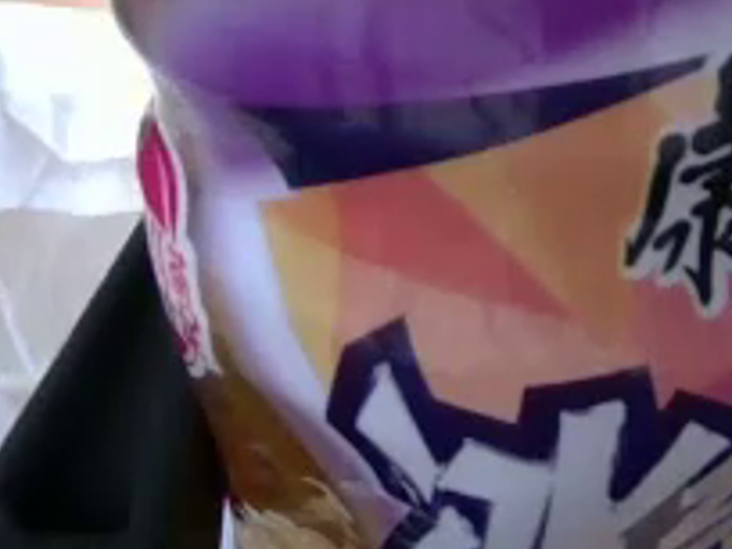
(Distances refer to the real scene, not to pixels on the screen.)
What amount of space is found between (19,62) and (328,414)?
0.457 meters

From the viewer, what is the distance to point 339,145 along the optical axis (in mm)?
66

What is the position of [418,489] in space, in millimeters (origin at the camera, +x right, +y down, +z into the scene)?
(4, 14, 78)

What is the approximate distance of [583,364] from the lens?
70 mm

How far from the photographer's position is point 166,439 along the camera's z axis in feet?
0.290

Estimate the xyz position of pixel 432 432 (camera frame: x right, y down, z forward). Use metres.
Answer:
(0.004, 0.010, 0.075)

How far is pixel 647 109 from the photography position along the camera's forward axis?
62 millimetres

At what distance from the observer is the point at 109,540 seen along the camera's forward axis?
0.080 m

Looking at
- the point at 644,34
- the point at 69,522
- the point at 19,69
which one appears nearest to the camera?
the point at 644,34

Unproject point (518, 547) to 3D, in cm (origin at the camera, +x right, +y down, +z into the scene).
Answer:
(1.0, 1.8, 7.9)

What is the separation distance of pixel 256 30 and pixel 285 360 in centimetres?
2.3

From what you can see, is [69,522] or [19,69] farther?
[19,69]

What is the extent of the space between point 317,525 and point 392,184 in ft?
0.100

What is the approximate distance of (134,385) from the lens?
0.094 metres

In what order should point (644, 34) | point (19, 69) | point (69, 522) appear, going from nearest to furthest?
point (644, 34), point (69, 522), point (19, 69)

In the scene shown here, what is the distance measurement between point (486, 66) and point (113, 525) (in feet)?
0.144

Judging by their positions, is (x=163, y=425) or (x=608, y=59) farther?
(x=163, y=425)

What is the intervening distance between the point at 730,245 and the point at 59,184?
49.9cm

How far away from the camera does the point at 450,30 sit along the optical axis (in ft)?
0.197

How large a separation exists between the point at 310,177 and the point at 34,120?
1.554 feet

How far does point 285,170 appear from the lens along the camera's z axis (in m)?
0.069

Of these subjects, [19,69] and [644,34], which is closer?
[644,34]

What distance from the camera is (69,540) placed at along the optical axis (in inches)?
3.16
